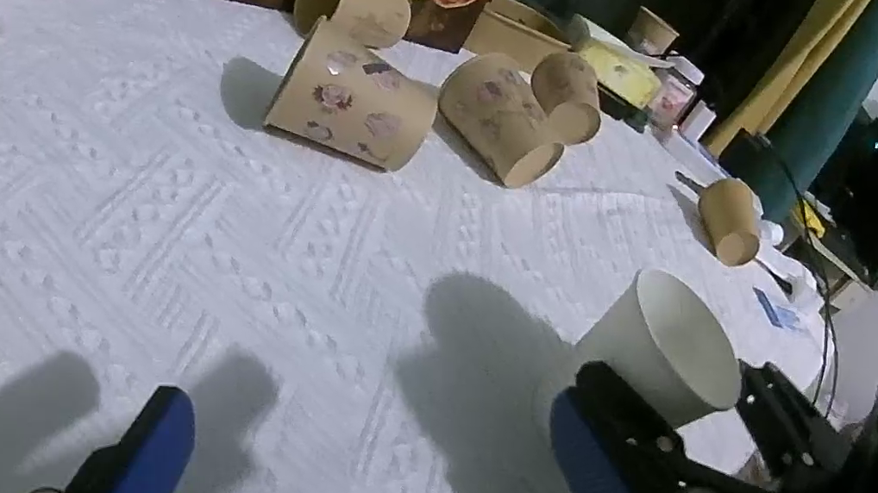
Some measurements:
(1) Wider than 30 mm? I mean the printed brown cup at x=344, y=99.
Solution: yep
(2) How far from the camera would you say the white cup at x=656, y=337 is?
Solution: 196 mm
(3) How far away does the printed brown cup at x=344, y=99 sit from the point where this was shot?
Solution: 277 mm
